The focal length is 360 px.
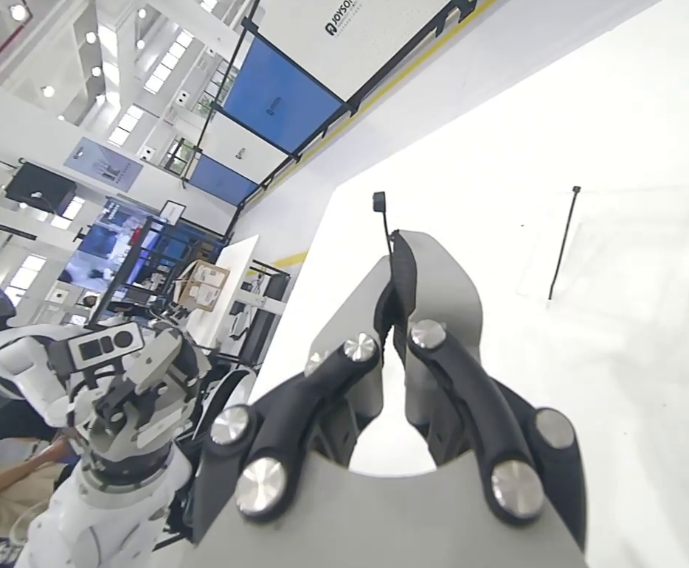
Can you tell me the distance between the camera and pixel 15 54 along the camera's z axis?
505.5 cm

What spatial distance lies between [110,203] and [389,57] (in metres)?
4.42

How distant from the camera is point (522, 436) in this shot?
63 mm

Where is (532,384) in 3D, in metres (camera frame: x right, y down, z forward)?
(0.149, 0.078, 0.243)

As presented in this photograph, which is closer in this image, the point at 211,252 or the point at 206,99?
the point at 211,252

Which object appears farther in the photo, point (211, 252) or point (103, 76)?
point (103, 76)

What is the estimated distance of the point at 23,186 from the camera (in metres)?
5.04

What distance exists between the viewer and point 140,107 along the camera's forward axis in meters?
5.78

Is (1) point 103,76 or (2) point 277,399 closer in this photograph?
(2) point 277,399

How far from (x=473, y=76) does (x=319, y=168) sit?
1.74 meters

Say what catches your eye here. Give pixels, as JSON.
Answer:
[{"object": "faint clear sheet", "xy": [632, 243]}]

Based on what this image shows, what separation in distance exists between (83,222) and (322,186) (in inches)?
183.29

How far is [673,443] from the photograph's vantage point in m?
0.16

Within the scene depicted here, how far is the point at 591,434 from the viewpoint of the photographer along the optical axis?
200 mm

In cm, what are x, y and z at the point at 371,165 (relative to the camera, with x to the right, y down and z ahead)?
(21.2, -81.7, 220.1)

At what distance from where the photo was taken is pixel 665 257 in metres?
0.19

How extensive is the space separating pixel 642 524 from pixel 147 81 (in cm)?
736.9

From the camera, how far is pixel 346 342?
85mm
